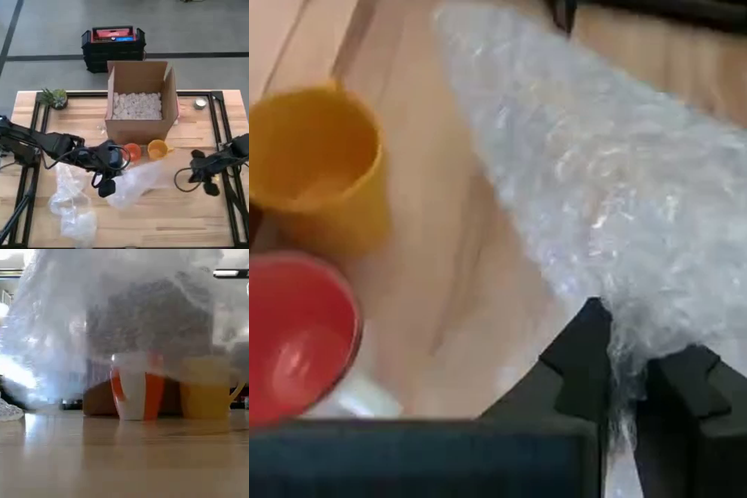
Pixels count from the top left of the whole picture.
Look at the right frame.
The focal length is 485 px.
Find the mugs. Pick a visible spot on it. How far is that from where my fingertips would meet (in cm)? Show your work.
Where the fingertips would meet: pixel (614, 318), depth ≈ 11.0 cm
Mugs: pixel (304, 163), depth ≈ 35.8 cm
Ahead = object depth - fingertip depth = 35.8 - 11.0 = 24.8 cm
Right of the fingertips ≈ -20.8 cm
Down from the fingertips ≈ -7.2 cm
Straight-line distance = √(ahead² + right² + down²) = √(24.8² + (-20.8)² + (-7.2)²) = 33.2 cm
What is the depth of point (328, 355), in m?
0.314
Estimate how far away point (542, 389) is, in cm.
6.4
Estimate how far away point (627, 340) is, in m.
0.087
